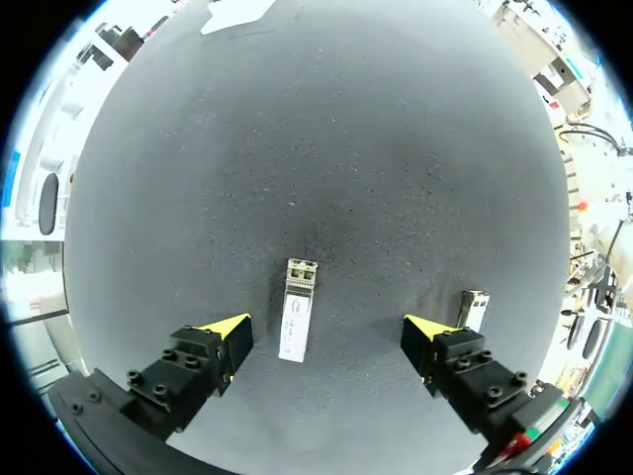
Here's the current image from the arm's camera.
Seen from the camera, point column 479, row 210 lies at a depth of 3.9 inches.
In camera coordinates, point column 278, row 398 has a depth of 3.9 inches.
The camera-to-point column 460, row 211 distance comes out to 4.0 inches.
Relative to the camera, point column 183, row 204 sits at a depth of 4.1 inches.
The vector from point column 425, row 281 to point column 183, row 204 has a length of 5.8 inches.
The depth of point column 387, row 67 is 4.2 inches.
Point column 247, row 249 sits 4.1 inches from the camera.
